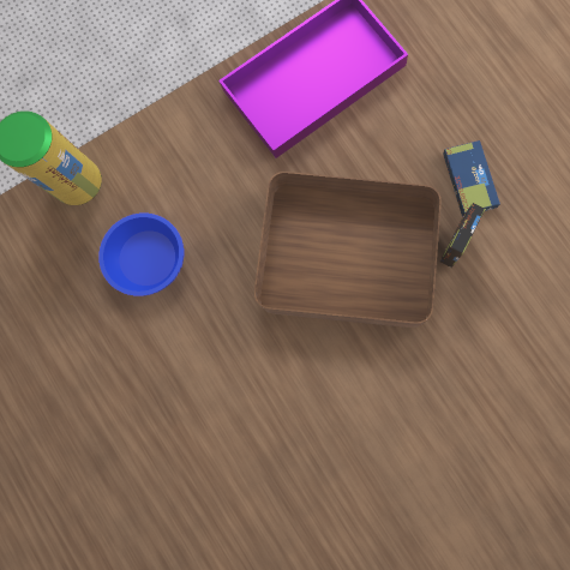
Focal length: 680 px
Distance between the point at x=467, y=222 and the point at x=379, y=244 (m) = 0.109
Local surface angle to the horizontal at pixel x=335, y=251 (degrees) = 0
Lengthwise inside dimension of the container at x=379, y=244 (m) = 0.172
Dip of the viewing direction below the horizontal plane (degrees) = 80
